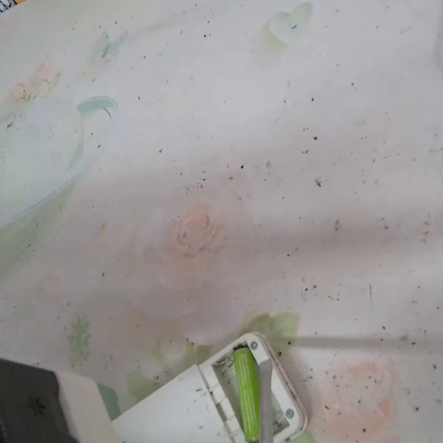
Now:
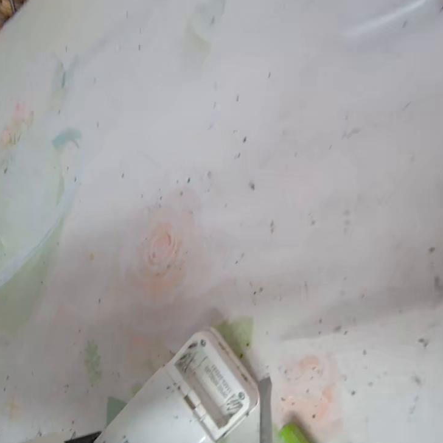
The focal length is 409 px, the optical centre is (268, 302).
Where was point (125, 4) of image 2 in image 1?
out of view
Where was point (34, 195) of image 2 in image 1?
[41, 154]
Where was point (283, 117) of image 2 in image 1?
[363, 124]
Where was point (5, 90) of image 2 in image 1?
[29, 49]
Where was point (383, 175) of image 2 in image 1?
out of view
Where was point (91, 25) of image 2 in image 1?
[151, 8]
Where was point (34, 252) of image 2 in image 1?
[27, 213]
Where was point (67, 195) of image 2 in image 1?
[84, 160]
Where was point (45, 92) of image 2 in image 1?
[80, 58]
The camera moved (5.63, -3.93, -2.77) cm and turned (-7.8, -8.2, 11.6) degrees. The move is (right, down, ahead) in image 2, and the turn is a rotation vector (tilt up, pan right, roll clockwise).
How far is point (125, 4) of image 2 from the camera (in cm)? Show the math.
In image 1: out of view, so can't triangulate
Depth: about 35.6 cm
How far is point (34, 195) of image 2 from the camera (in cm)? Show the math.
In image 1: (41, 154)
Lens distortion: small, but non-square pixels can throw off triangulation
Depth: about 42.2 cm
